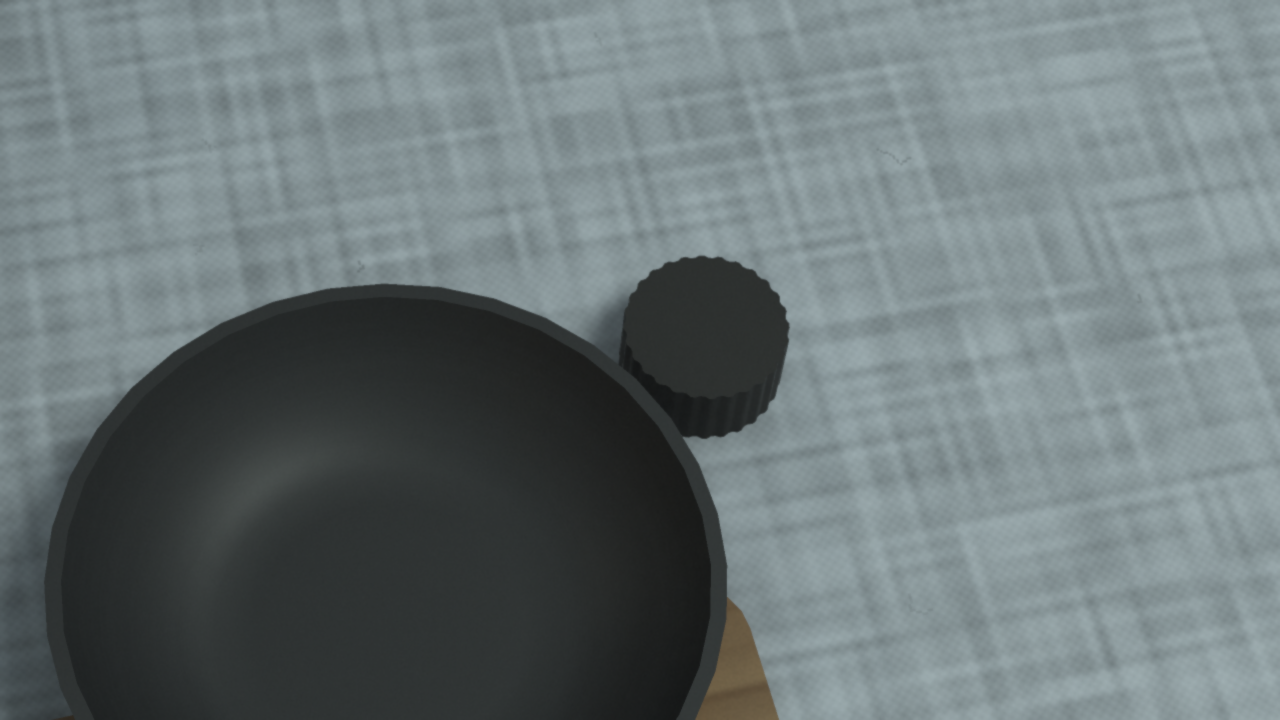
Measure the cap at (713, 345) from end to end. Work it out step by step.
Actual span: about 3.5 cm
Opposite edges: (649, 274), (767, 405)
Span in pixels = sqrt((767 - 649)^2 + (405 - 274)^2) = 176 px
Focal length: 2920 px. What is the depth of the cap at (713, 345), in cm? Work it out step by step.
Distance from the camera = focal length * actual span / span in pixels = 2920 * 3.5 / 176 = 58.1 cm
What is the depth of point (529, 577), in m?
0.56
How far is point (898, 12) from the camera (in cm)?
64.1
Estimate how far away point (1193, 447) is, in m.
0.59
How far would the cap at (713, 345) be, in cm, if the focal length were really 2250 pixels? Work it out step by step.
Distance from the camera = focal length * actual span / span in pixels = 2250 * 3.5 / 176 = 44.7 cm
